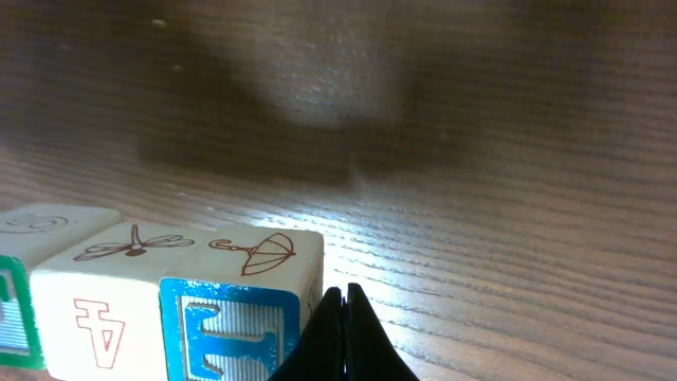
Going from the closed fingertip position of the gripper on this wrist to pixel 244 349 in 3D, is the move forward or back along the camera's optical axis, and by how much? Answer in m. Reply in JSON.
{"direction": "back", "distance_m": 0.022}

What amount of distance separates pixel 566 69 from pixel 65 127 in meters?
0.20

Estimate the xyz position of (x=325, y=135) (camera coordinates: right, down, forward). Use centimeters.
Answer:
(-0.4, -2.0, 13.2)

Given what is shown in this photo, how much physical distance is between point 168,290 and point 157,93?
0.321ft

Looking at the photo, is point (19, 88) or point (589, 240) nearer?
point (589, 240)

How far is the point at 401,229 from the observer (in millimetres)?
135

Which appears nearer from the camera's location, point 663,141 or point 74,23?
point 663,141

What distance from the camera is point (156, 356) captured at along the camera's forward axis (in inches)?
2.98

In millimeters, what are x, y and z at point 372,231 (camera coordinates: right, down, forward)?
(15, 17, 137)

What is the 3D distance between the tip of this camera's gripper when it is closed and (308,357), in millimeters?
36

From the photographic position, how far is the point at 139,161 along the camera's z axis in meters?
0.15

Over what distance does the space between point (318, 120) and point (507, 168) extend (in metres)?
0.07

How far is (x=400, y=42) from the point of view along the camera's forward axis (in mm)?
121

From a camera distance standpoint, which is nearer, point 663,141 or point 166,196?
point 663,141

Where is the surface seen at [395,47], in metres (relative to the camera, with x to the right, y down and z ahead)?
(0.021, -0.050, 0.122)

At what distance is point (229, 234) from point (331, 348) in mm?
43

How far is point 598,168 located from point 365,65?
90 mm

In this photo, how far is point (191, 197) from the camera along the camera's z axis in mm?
146

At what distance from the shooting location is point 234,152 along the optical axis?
13.9 cm

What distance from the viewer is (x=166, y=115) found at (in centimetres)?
14.0

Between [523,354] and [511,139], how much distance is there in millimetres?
87

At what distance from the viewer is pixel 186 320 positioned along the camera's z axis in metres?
0.07

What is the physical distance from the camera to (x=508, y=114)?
0.12 metres

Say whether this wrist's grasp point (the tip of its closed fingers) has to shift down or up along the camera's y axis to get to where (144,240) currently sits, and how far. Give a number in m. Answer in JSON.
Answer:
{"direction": "up", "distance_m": 0.022}

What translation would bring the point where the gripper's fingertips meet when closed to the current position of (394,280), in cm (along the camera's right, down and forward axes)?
(2.4, 0.3, 4.6)
